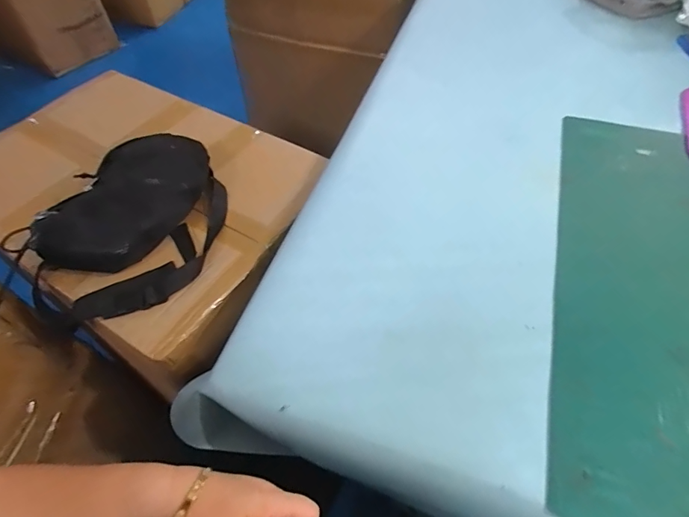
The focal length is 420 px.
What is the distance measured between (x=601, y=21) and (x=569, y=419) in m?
0.877

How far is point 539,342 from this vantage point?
0.455 metres

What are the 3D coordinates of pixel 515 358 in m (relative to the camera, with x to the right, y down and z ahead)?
(0.181, 0.106, 0.446)

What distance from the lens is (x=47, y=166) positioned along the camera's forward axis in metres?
0.693

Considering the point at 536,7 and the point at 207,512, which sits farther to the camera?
the point at 536,7

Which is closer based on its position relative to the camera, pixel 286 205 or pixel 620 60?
pixel 286 205

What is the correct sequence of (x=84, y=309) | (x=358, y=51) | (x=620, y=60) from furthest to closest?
(x=358, y=51)
(x=620, y=60)
(x=84, y=309)

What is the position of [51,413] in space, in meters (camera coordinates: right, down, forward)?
(-0.436, 0.230, 0.625)

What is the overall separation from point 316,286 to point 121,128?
20.91 inches

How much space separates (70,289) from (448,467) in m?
0.514

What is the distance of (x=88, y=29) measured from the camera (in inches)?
82.37

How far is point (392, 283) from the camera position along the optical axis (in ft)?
1.656

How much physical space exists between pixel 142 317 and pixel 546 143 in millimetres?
636

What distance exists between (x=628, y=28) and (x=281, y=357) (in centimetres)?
97.4

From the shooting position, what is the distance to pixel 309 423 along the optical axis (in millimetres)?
417

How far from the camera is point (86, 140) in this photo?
2.429ft

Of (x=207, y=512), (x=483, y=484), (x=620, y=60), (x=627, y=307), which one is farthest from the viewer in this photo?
(x=620, y=60)

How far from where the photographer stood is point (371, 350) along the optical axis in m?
0.462

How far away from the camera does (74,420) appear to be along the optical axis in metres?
0.662

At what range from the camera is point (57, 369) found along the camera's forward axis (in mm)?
631

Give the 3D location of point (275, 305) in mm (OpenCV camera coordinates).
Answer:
(-80, 55, 490)

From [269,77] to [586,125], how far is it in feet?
3.539

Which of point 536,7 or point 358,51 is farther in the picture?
point 358,51
